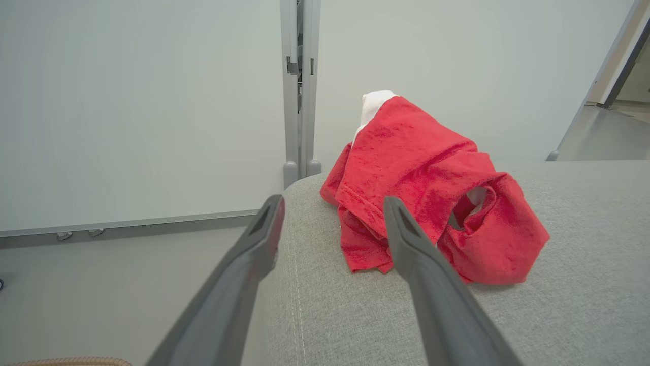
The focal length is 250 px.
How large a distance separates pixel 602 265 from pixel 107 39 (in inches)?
33.17

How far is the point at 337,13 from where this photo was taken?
0.534 meters

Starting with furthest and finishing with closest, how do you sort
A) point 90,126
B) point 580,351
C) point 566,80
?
point 566,80 → point 90,126 → point 580,351

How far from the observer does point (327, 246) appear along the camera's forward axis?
0.289 m

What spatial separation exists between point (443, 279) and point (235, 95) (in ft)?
1.993

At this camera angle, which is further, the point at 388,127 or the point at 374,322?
the point at 388,127

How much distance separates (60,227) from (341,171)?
32.53 inches

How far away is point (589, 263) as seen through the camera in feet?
0.833

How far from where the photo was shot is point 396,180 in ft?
0.759

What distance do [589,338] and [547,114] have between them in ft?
2.930

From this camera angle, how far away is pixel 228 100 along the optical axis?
1.894 feet

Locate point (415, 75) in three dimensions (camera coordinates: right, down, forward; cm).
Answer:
(23.6, -28.0, 64.5)

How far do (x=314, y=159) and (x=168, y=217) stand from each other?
0.447 m

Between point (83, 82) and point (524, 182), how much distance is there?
0.858m

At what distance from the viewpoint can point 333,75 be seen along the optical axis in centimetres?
60.2

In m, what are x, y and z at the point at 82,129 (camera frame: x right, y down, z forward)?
(-0.547, -0.120, 0.535)

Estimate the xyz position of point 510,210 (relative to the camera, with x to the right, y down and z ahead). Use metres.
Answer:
(0.153, 0.023, 0.203)

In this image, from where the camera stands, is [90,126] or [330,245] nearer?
[330,245]

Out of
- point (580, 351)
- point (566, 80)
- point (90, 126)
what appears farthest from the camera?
point (566, 80)

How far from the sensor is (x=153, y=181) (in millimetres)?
636

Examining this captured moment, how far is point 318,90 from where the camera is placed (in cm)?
61.2

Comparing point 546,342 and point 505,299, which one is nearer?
point 546,342

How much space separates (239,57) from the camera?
1.759ft
